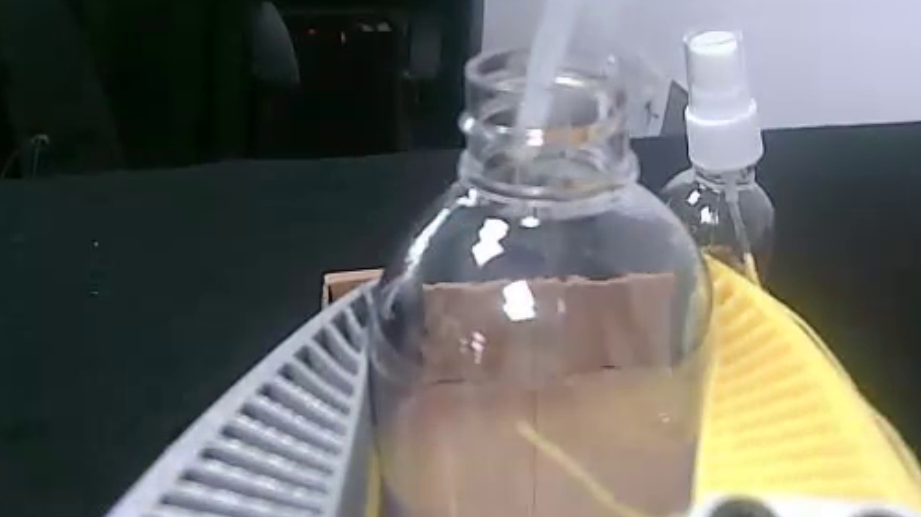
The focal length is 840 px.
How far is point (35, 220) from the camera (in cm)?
40.6
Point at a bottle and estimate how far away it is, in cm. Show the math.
Position in the image: (541, 314)
Endpoints: (371, 323), (707, 323)
Span in the image = 707 - 371 = 336 px
Actual span ≈ 4.1 cm
Distance = focal length · actual span / span in the image = 840 · 4.1 / 336 = 10.2 cm
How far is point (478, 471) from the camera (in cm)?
9.6
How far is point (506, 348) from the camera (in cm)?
9.3
